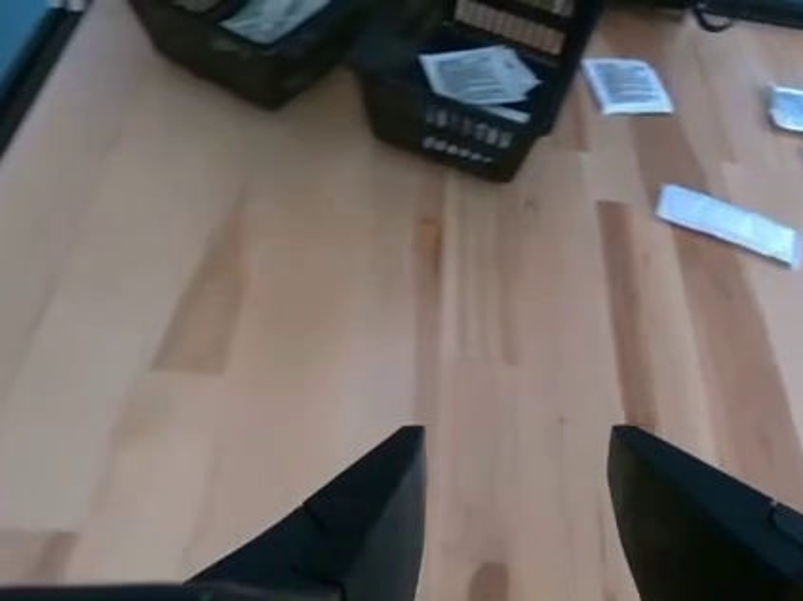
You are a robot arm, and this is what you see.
Operator: How far must you still advance to be level with the white strip wrapper located at (699, 212)? Report lengths in meters. No need to be exact. Leave out the unit.
Robot: 0.28
Operator: To get my fingers lined up with the white strip wrapper located at (699, 212), which way and how far do I move sideways? Report lengths in meters. No need to be exact.
Robot: 0.13 to the right
